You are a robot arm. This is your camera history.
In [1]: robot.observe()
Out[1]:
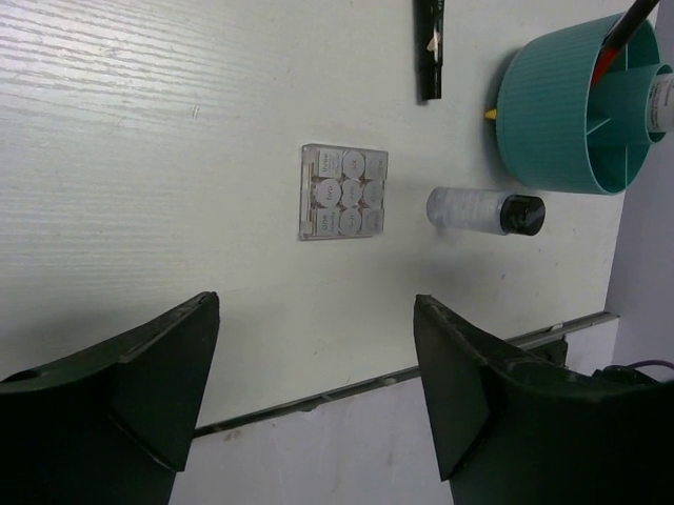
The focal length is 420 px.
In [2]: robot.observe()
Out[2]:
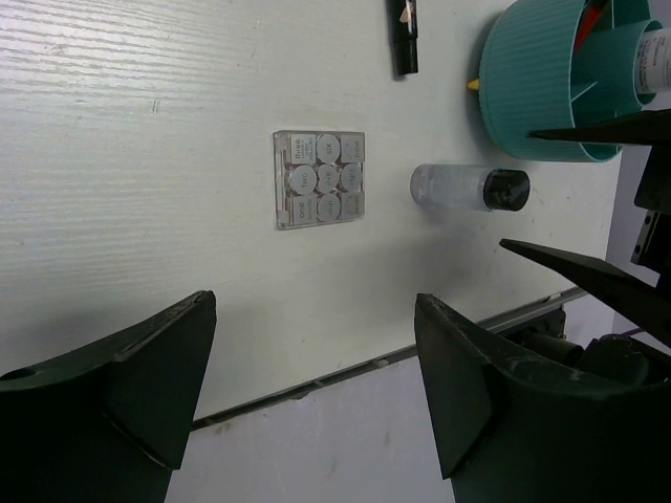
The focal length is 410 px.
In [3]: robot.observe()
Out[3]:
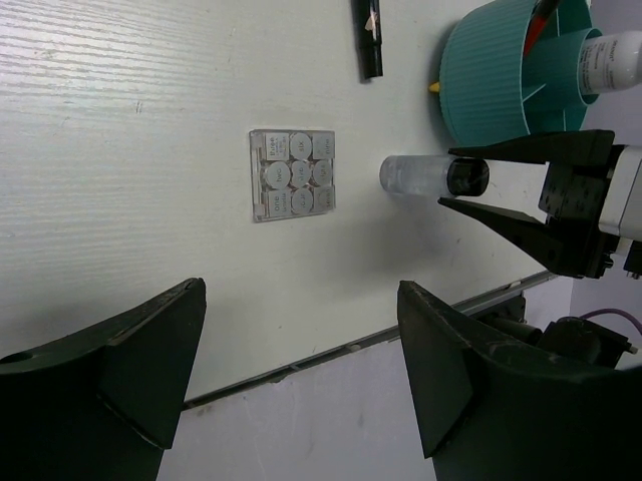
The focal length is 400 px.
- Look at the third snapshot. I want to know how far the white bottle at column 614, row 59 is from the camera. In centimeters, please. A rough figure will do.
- I'd estimate 30 cm.
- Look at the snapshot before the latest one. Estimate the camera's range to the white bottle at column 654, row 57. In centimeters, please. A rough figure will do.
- Around 29 cm.
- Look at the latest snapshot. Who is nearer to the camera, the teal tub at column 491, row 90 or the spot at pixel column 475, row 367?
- The spot at pixel column 475, row 367 sits closer.
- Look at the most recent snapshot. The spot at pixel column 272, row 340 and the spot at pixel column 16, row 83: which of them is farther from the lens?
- the spot at pixel column 272, row 340
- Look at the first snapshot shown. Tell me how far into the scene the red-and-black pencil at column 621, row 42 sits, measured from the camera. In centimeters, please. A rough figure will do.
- Around 31 cm.
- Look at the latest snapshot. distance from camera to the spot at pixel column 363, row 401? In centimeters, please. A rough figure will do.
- Estimated at 40 cm.
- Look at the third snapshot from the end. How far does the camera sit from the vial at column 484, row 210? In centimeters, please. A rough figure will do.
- Roughly 32 cm from the viewpoint.
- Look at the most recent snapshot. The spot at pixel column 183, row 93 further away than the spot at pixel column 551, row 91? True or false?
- false
